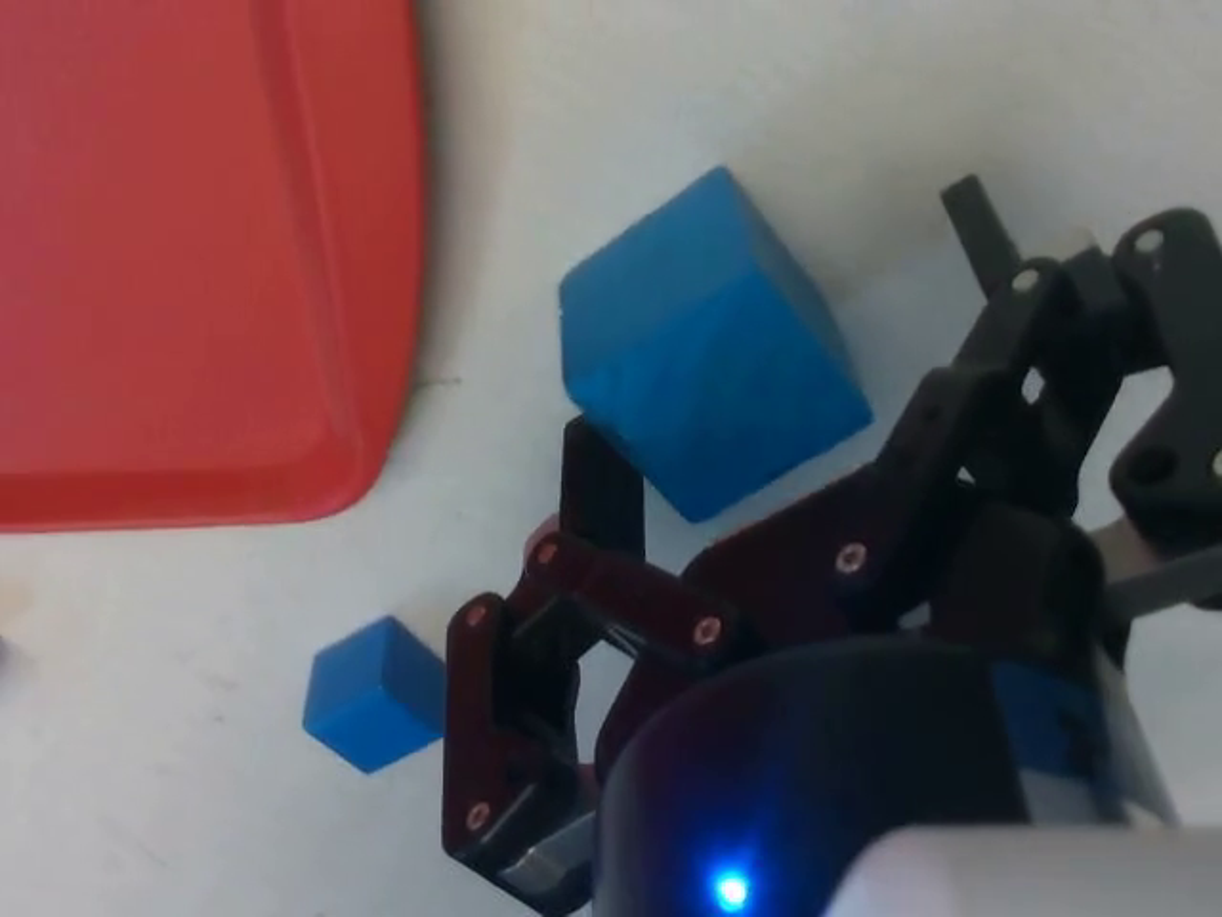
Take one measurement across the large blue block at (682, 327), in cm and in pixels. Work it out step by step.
Actual size ~ 6.7 cm
Endpoints: (619, 236), (784, 473)
Size in pixels = sqrt((784 - 619)**2 + (473 - 236)**2) = 289 px
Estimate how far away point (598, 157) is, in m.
0.262
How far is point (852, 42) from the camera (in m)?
0.249
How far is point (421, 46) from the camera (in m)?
0.246
